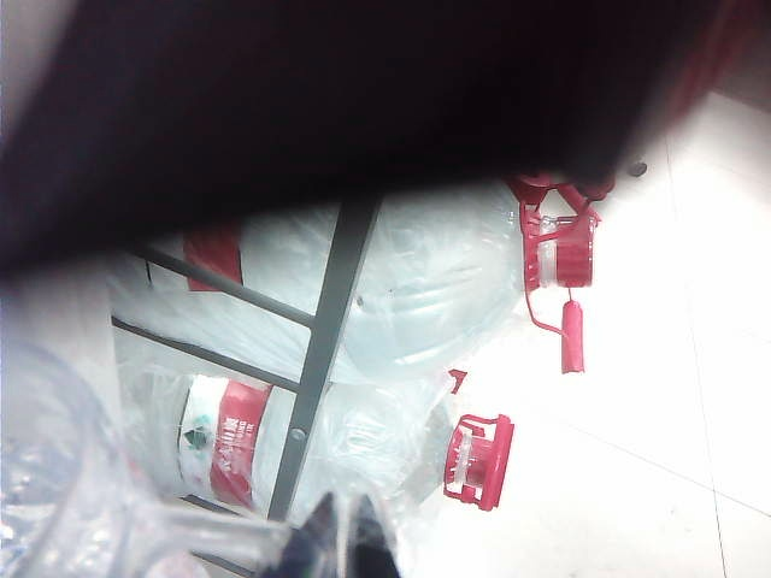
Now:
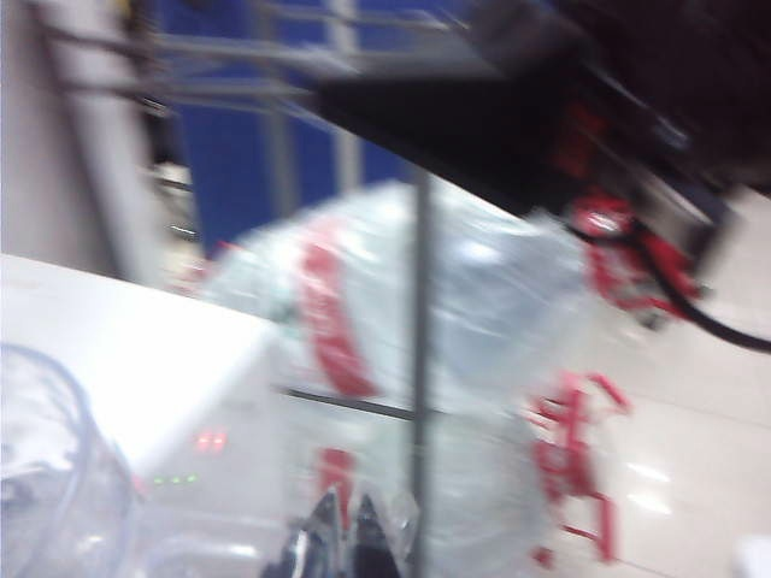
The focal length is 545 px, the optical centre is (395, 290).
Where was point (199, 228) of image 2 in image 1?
out of view
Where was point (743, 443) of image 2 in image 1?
[651, 310]
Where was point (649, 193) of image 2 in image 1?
moved
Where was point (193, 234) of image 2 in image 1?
out of view
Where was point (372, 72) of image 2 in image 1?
moved
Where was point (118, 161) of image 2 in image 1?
out of view
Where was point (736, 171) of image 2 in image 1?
moved
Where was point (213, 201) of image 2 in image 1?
out of view
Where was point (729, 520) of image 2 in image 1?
[629, 378]
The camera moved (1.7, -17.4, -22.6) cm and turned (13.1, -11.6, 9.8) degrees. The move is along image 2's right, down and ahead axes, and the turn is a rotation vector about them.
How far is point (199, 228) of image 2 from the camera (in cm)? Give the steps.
In image 1: out of view, so can't triangulate
Estimated depth ≈ 220.3 cm
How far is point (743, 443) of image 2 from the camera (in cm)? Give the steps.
In image 1: (651, 310)
Lens distortion: small
Without the rotation = (651, 310) rotated by (-13.1, 11.6, -9.8) degrees = (823, 387)
Parallax in x = 823 - 743 = 80 px
Pixels from centre = 823 - 395 = 428 px
Depth = (focal length × move right - pixels from centre × move ahead) / parallax = (545 × 1.7 - 428 × (-22.6)) / 80 = (926.5 - (-9672.8)) / 80 = 10599.3 / 80 = 132.5 cm
